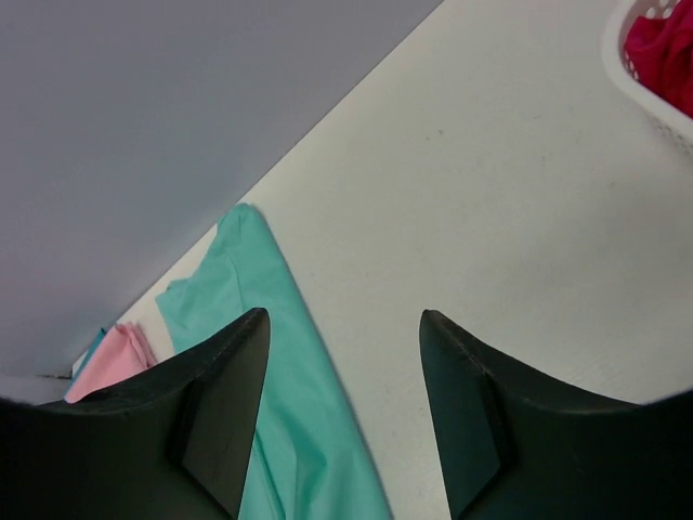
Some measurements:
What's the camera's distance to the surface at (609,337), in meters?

0.315 meters

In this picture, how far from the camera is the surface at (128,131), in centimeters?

53.3 centimeters

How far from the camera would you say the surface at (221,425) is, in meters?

0.096 meters

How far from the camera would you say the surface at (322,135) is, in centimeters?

60.5 centimeters

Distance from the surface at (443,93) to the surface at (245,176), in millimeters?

317 millimeters

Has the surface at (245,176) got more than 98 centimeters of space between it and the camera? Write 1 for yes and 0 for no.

0

